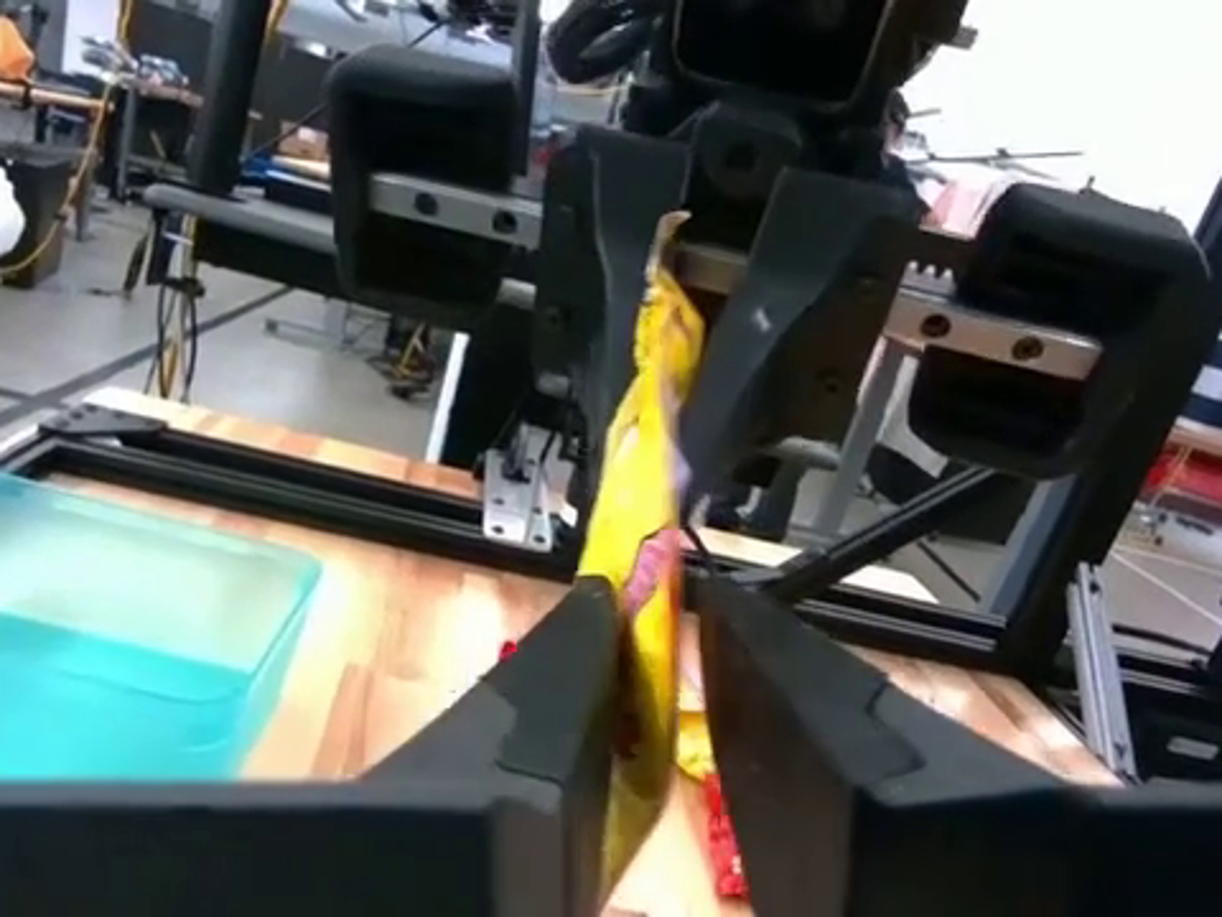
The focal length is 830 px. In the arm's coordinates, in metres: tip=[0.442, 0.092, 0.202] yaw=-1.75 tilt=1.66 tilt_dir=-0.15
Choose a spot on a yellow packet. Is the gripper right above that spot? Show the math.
Yellow packet: pixel (637, 668)
Where the gripper would land: (661, 609)
Offset right in the image ≈ -0.004 m
Offset up in the image ≈ -0.014 m
Image right, in the arm's axes = (cos(yaw), sin(yaw)) = (cos(-1.75), sin(-1.75)) = (-0.178, -0.984)
Image up, in the arm's axes = (-sin(yaw), cos(yaw)) = (0.984, -0.178)
Move = offset right × image right + offset up × image up = -0.004 × (-0.178, -0.984) + (-0.014) × (0.984, -0.178) = (-0.013, 0.006) m
New position = tip + move = (0.442, 0.092) + (-0.013, 0.006) = (0.429, 0.098) m
Distance to move = √((-0.013)² + 0.006²) = 0.014 m
Lined up (within 0.02 m)? 0.014 < 0.02, so yes
